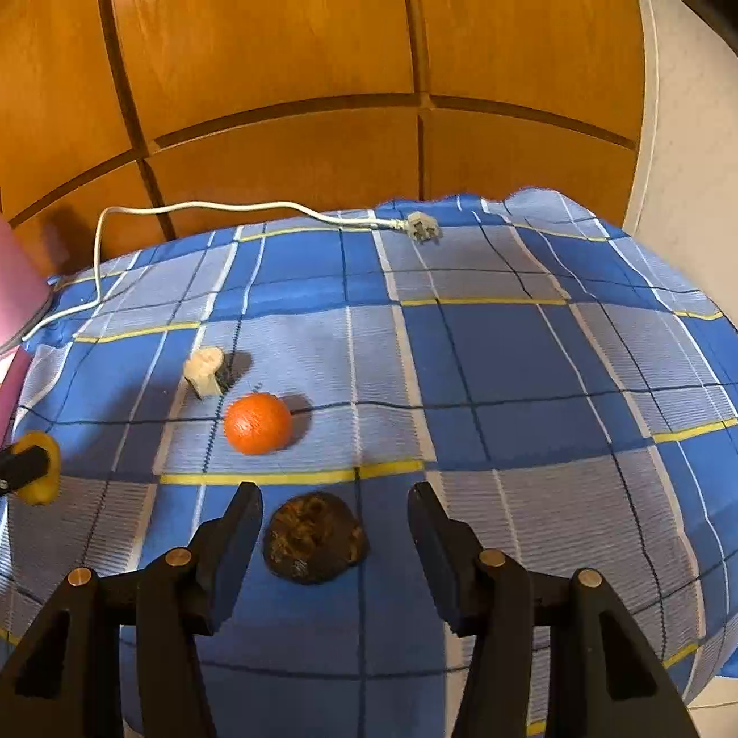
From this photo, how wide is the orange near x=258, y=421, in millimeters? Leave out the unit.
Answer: 39
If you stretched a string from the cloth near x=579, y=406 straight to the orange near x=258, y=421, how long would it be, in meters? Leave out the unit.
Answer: 0.212
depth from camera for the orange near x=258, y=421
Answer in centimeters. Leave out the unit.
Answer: 18.5
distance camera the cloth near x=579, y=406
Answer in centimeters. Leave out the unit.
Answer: 19.9
